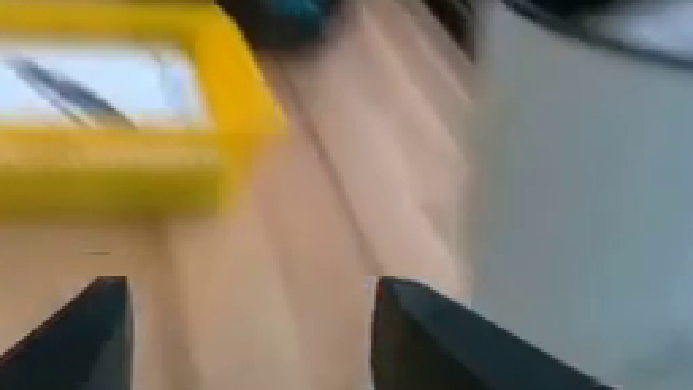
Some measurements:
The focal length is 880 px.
[request] Pick the farther one: the white card at pixel (85, 88) or the spot at pixel (599, 288).
(1) the white card at pixel (85, 88) (2) the spot at pixel (599, 288)
[reply] (1)
[request] How far off is the spot at pixel (429, 98) from whoever took this picture?
(1) 98.9 centimetres (2) 55.5 centimetres (3) 176.2 centimetres (4) 313.9 centimetres
[reply] (2)
[request] I'm checking: the spot at pixel (523, 269) further than 40 centimetres from the camera?
(1) Yes (2) No
[reply] (2)
[request] camera-to-spot at pixel (169, 52) minus camera-to-spot at pixel (450, 372)?
(1) 35.9 centimetres (2) 9.4 centimetres (3) 18.4 centimetres (4) 69.9 centimetres
[reply] (1)
[request] Measure how far the white card at pixel (85, 88) and the spot at pixel (523, 269) are from each other.
(1) 44.7 centimetres (2) 23.3 centimetres (3) 6.3 centimetres (4) 12.1 centimetres
[reply] (2)
[request] Tell me how far into the scene the spot at pixel (139, 318) sits, measured from the camera.
(1) 70.3 centimetres (2) 34.7 centimetres
[reply] (2)
[request] Give me the range from the camera to the spot at pixel (74, 136).
(1) 34.4 centimetres (2) 16.7 centimetres
[reply] (1)
